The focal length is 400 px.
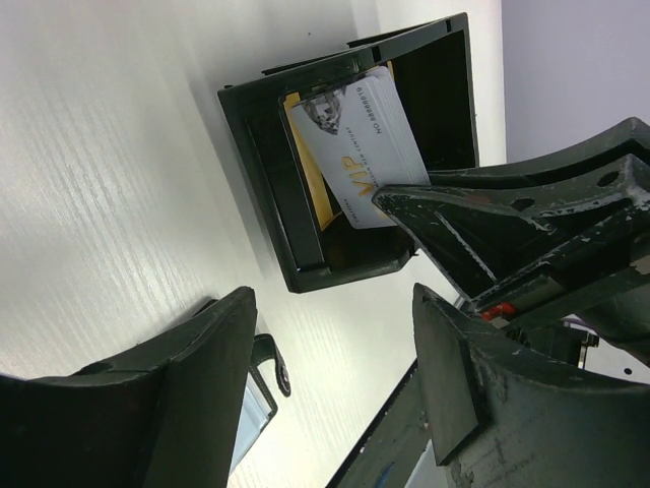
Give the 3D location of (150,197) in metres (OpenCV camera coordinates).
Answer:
(-0.087, -0.023, 0.192)

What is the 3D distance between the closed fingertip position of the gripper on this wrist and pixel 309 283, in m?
0.09

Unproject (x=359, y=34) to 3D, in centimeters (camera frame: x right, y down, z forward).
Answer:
(2.2, -16.2, 30.4)

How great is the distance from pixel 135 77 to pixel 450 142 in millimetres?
229

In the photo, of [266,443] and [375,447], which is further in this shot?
[375,447]

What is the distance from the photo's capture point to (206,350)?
9.3 cm

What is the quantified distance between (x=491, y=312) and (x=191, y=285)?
0.16 m

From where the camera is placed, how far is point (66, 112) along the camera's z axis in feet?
0.53

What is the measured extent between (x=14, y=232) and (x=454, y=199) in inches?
7.46

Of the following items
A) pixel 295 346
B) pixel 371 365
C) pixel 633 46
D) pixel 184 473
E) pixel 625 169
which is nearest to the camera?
pixel 184 473

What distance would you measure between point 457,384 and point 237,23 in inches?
8.51

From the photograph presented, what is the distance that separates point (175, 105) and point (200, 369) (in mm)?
153

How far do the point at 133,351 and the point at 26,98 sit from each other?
4.94 inches

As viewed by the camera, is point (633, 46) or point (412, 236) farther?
point (633, 46)

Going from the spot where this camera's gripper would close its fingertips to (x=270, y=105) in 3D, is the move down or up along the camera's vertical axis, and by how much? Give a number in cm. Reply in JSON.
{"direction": "up", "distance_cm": 8.6}

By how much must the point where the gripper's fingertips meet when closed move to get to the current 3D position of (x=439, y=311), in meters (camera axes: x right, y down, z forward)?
(0.030, 0.000, -0.036)

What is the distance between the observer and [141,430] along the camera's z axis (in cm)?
6.3

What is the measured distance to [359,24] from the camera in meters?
0.30

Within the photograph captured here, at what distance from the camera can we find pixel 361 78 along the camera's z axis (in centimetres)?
18.6

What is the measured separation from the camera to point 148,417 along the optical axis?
0.07m

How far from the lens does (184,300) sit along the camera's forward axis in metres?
0.21

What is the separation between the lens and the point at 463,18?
26.4 centimetres

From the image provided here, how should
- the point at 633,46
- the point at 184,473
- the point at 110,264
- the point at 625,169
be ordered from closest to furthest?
the point at 184,473, the point at 625,169, the point at 110,264, the point at 633,46

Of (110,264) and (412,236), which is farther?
(412,236)

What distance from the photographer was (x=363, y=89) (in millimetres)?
189

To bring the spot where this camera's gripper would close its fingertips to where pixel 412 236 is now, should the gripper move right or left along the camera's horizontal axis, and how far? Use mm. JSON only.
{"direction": "right", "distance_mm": 45}

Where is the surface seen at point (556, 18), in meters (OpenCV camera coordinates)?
(0.318, -0.317, 0.552)
